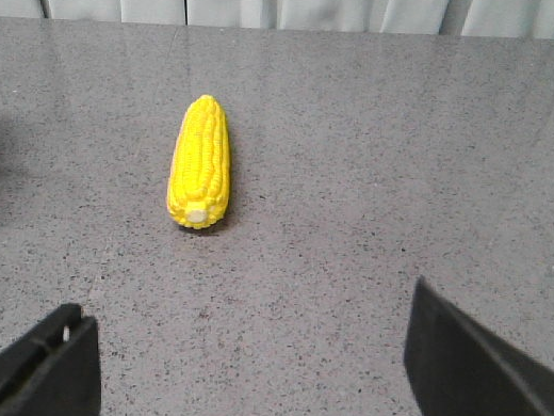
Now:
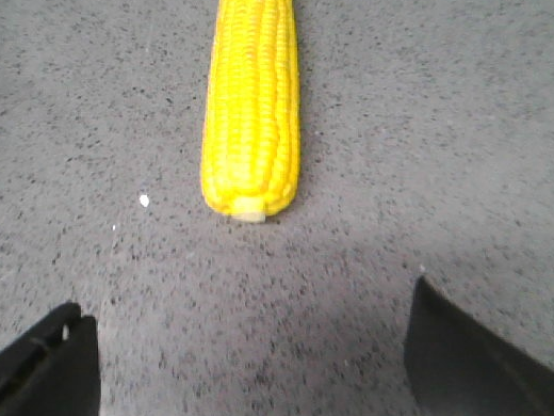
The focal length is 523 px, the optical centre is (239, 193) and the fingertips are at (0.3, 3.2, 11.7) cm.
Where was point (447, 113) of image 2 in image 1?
[326, 182]
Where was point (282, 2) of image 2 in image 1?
[219, 119]
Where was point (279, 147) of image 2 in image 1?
[214, 174]
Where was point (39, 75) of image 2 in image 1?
[65, 167]
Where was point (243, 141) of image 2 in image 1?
[191, 170]
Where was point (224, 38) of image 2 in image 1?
[183, 132]
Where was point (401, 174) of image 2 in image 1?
[297, 211]
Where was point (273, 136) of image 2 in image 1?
[210, 168]
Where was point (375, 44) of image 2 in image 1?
[280, 151]
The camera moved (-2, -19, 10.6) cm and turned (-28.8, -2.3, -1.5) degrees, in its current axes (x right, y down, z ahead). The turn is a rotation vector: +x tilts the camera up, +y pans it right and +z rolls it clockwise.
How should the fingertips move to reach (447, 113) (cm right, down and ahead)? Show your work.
Match in image 1: (326, 182)
Lens distortion: small
With the camera's turn undone = (326, 182) rotated by (28.8, 2.3, 1.5) degrees = (368, -107)
Parallax in y = -107 − 113 = -220 px
Pixels from centre = -107 − 193 = -300 px
Depth = (focal length × move down − pixels from centre × move ahead) ÷ parallax = (523 × (-19) − (-300) × 10.6) ÷ (-220) = (-9937 − (-3180)) ÷ (-220) = -6757 ÷ (-220) = 30.7 cm
Right of the camera = (x − centre x) × depth ÷ focal length = (447 − 239) × 30.7 ÷ 523 = 12.2 cm
Down from the camera = (y − centre y) × depth ÷ focal length = (113 − 193) × 30.7 ÷ 523 = -4.7 cm
Offset = (right, down, depth) − fingertips = (12.2, -4.7, 30.7) − (0.3, 3.2, 11.7) = (11.9, -7.9, 19.0) cm
If I closed now, would that point be between the fingertips? no
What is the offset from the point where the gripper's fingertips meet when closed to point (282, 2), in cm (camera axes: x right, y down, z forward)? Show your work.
Match in image 1: (219, 119)
Lens distortion: small
With the camera's turn undone = (219, 119) rotated by (28.8, 2.3, 1.5) degrees = (245, -199)
Parallax in y = -199 − 2 = -201 px
Pixels from centre = -199 − 193 = -392 px
Depth = (focal length × move down − pixels from centre × move ahead) ÷ parallax = (523 × (-19) − (-392) × 10.6) ÷ (-201) = (-9937 − (-4155.2)) ÷ (-201) = -5781.8 ÷ (-201) = 28.8 cm
Right of the camera = (x − centre x) × depth ÷ focal length = (282 − 239) × 28.8 ÷ 523 = 2.4 cm
Down from the camera = (y − centre y) × depth ÷ focal length = (2 − 193) × 28.8 ÷ 523 = -10.5 cm
Offset = (right, down, depth) − fingertips = (2.4, -10.5, 28.8) − (0.3, 3.2, 11.7) = (2.1, -13.7, 17.1) cm
If I closed now, would that point be between the fingertips? no
